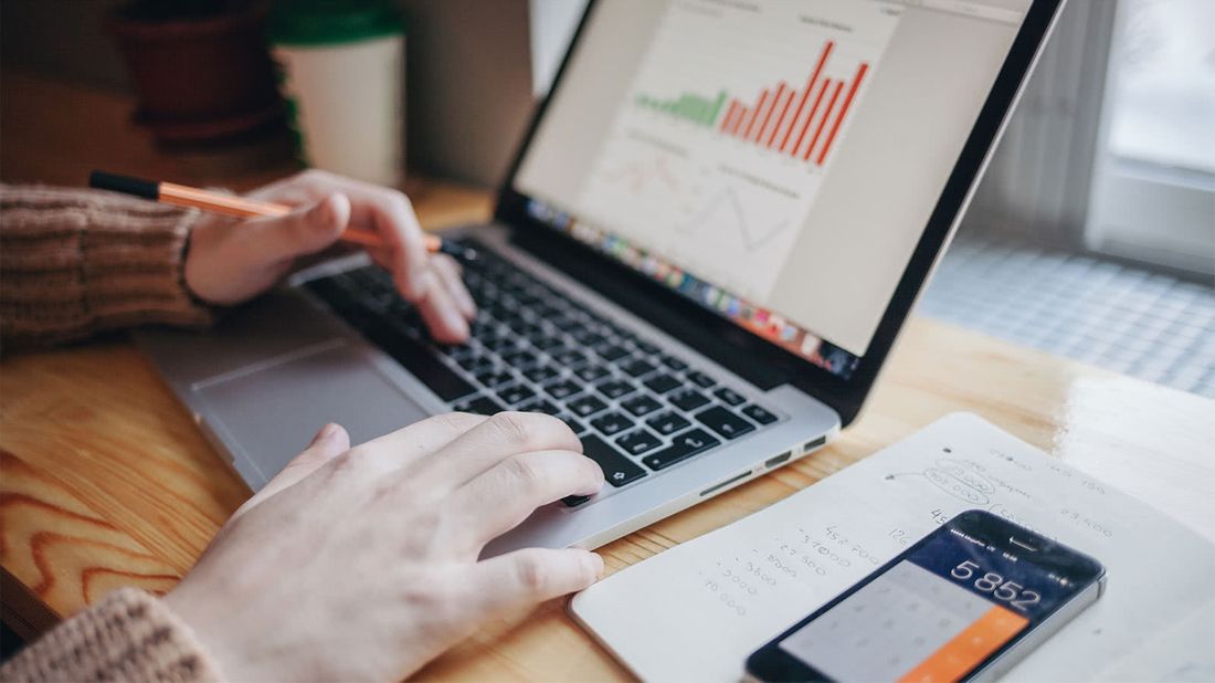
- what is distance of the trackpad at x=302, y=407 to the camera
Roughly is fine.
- About 53 centimetres.
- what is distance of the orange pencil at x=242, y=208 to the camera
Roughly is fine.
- About 58 centimetres.
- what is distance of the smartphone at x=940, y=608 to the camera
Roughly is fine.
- About 40 centimetres.
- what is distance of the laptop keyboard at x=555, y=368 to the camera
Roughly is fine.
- About 54 centimetres.
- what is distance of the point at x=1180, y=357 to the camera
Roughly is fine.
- About 56 centimetres.
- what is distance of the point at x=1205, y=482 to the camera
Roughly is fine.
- About 47 centimetres.
